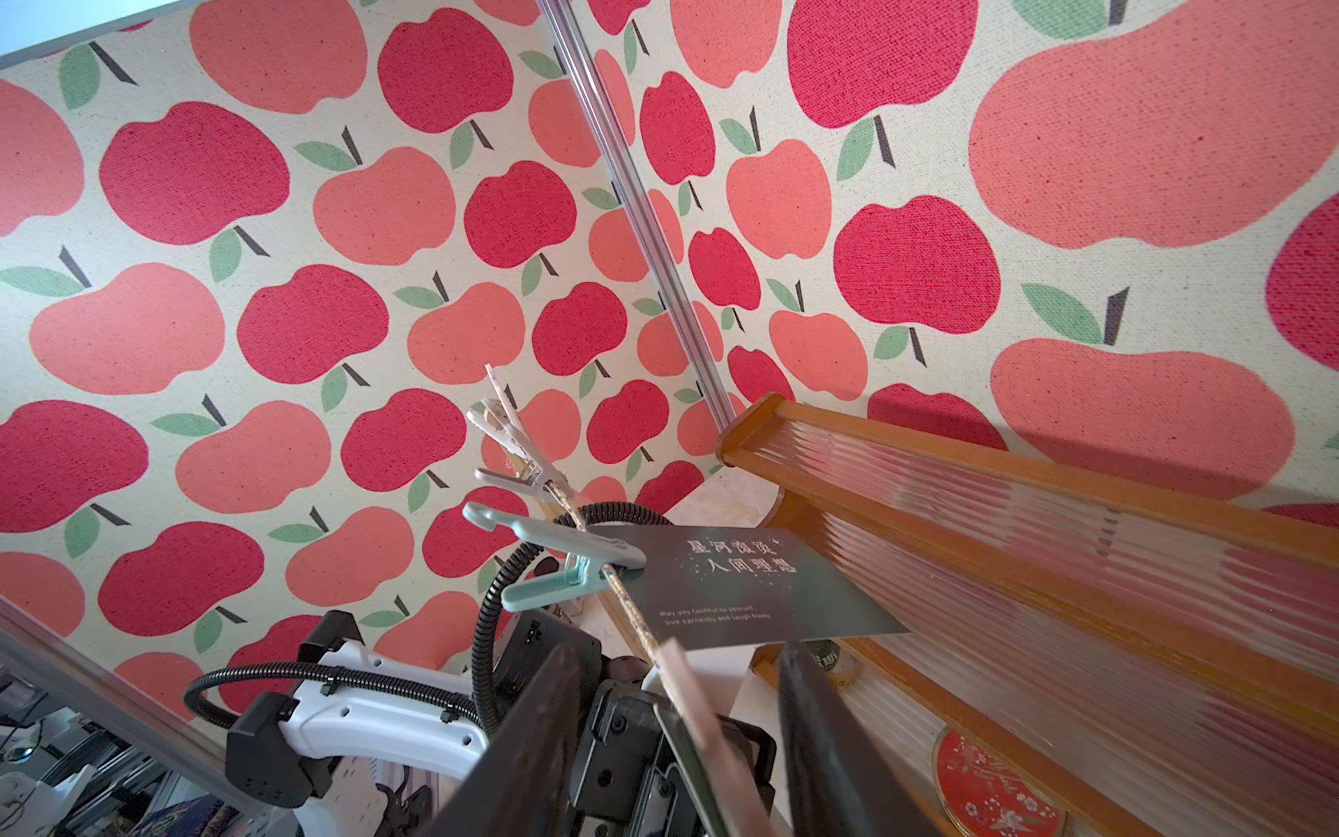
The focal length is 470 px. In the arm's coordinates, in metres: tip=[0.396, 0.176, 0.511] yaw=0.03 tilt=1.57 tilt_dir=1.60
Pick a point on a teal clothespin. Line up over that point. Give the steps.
Teal clothespin: at (597, 550)
Spot straight below the gripper: (721, 753)
Error right in the image ≈ -0.046 m
Error up in the image ≈ 0.080 m
Image right, in the arm's axes = (cos(yaw), sin(yaw)) = (cos(0.03), sin(0.03)) = (1.000, 0.030)
Image up, in the arm's axes = (-sin(yaw), cos(yaw)) = (-0.030, 1.000)
Move = error right * image right + error up * image up = -0.046 * (1.000, 0.030) + 0.080 * (-0.030, 1.000) = (-0.048, 0.079) m
Target = tip + move = (0.396, 0.176) + (-0.048, 0.079) = (0.348, 0.255) m
Length of the move = sqrt((-0.048)^2 + 0.079^2) = 0.092 m
Lined up before moving (within 0.02 m)? 0.092 >= 0.02, so no
